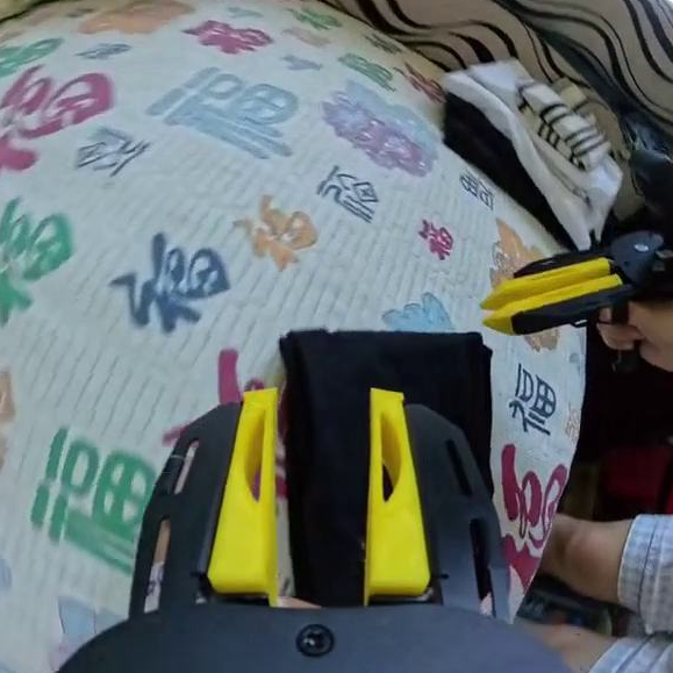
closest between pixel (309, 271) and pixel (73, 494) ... pixel (73, 494)
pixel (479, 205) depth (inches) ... 14
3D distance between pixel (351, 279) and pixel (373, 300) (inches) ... 1
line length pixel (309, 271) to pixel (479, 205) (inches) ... 10
